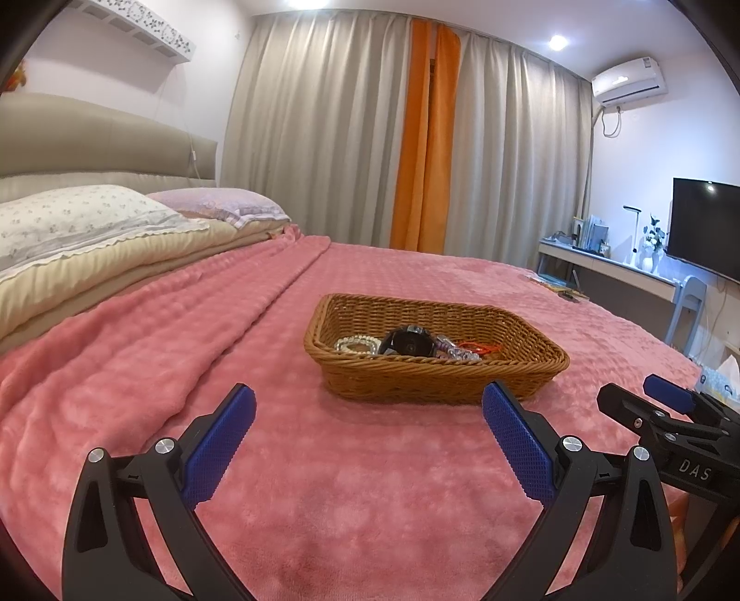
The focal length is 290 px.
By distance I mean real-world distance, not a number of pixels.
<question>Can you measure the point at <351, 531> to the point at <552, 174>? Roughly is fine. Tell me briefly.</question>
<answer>roughly 2648mm</answer>
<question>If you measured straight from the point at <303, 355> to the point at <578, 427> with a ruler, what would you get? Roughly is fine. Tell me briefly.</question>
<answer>The distance is about 333mm.</answer>
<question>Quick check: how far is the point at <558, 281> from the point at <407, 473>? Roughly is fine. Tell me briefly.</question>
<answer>Around 2043mm, point to point.</answer>
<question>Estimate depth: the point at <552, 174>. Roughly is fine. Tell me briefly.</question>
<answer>It's 1866mm away.</answer>
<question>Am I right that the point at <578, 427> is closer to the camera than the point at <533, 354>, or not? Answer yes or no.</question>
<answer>yes</answer>
